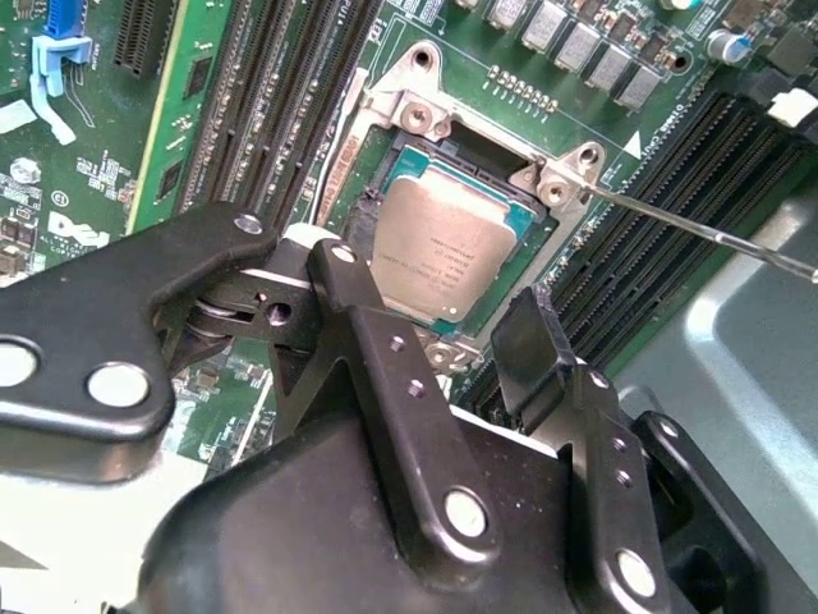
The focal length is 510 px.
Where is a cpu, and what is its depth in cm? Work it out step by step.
Pixel: (447, 250)
Endpoints: (380, 214), (496, 275)
Apparent size = √((496 - 380)² + (275 - 214)²) = 131 px
Actual size ≈ 4.2 cm
Distance from the camera = focal length × actual size / apparent size = 510 × 4.2 / 131 = 16.4 cm
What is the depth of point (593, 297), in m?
0.173
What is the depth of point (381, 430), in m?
0.069
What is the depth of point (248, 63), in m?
0.133
